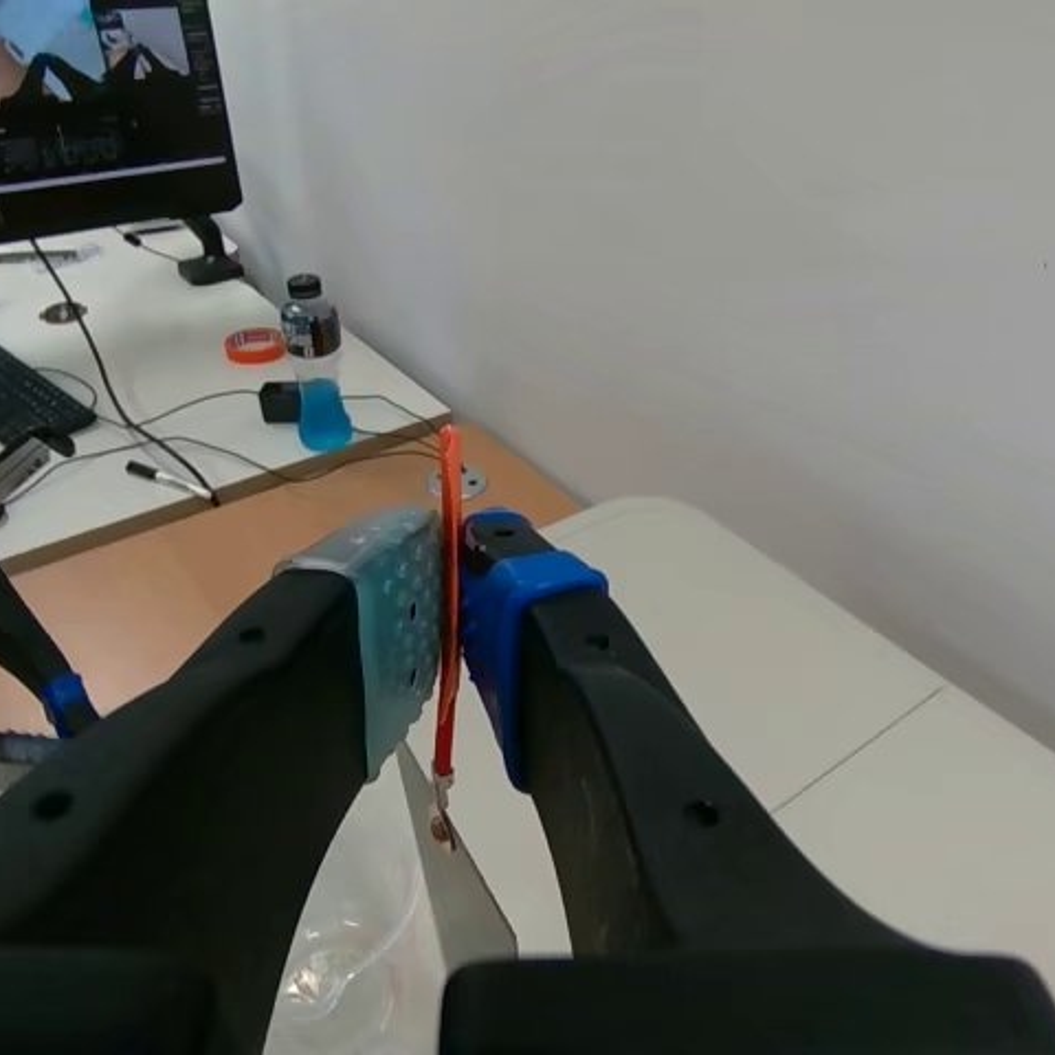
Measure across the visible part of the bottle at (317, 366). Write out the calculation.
Physical size: about 22.7 cm
Edges: (302, 275), (331, 448)
Size in pixels = sqrt((331 - 302)^2 + (448 - 275)^2) = 175 px
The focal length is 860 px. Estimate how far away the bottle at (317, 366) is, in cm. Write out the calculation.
Distance from the camera = focal length * physical size / size in pixels = 860 * 22.7 / 175 = 111.6 cm
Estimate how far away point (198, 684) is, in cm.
7.9
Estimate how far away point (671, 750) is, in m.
0.07
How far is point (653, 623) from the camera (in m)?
0.58
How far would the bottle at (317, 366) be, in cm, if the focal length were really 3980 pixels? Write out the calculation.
Distance from the camera = focal length * physical size / size in pixels = 3980 * 22.7 / 175 = 516.3 cm
